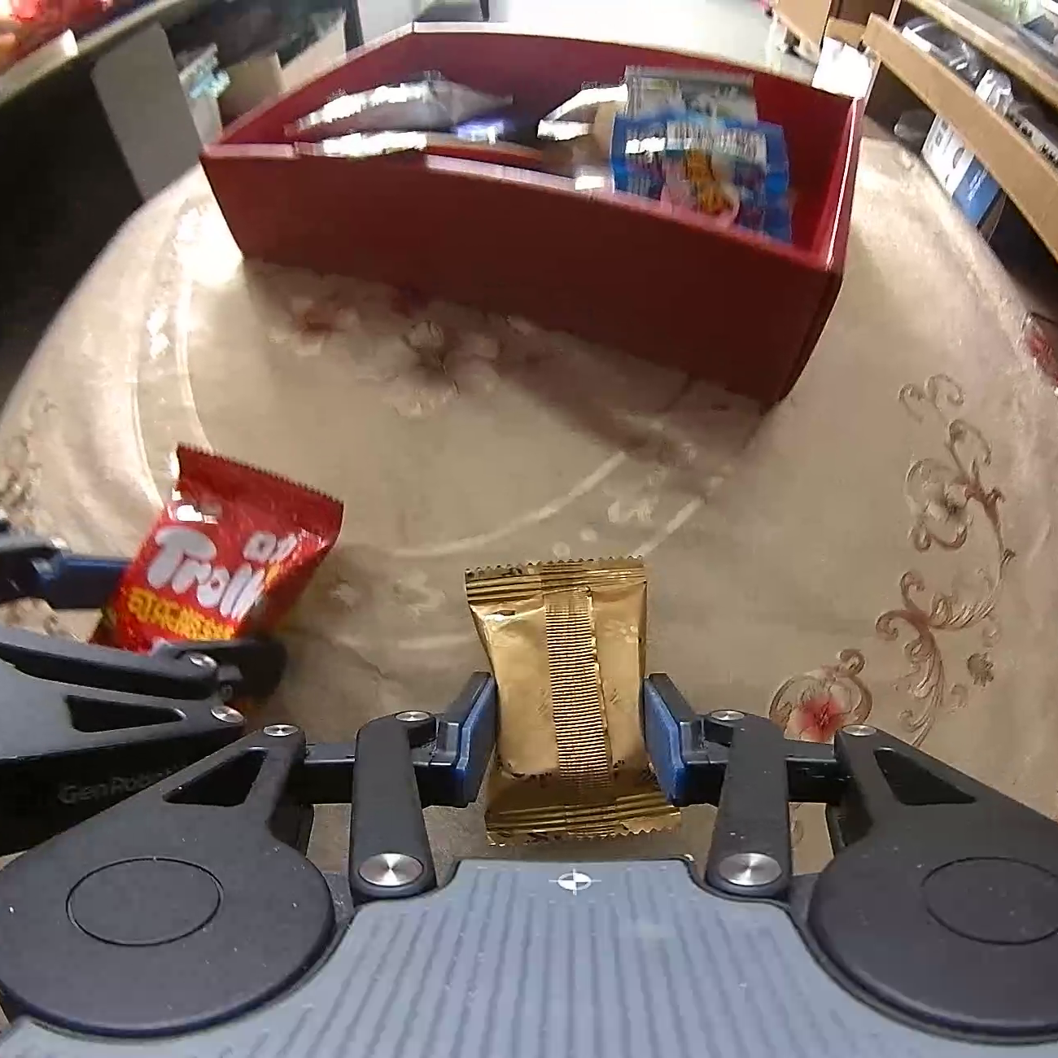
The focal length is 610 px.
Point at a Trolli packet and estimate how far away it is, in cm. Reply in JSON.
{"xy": [225, 570], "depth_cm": 16.5}
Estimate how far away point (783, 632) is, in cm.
18.4
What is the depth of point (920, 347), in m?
0.238
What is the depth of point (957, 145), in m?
0.543
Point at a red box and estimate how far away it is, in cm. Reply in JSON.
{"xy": [576, 277], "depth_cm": 20.2}
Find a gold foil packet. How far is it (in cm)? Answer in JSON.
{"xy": [567, 652], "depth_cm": 14.2}
